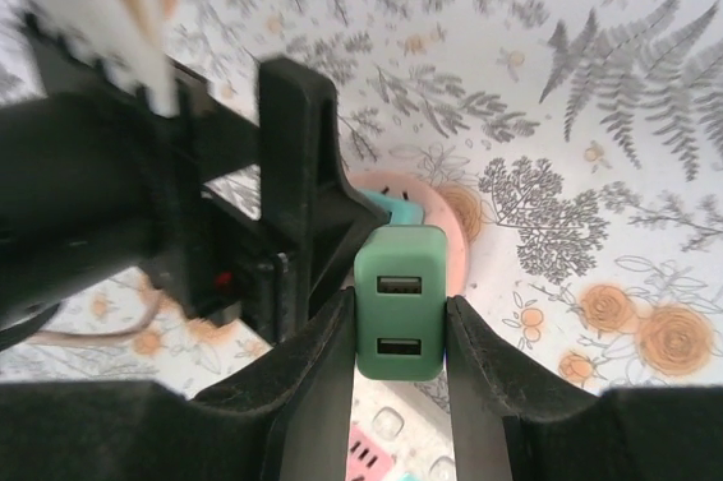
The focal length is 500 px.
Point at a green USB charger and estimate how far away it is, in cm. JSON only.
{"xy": [400, 267], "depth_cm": 13.7}
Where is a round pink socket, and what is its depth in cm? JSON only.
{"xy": [392, 184], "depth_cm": 30.1}
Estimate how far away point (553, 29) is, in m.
0.30
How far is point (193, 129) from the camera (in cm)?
13.7
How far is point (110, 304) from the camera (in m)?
0.36
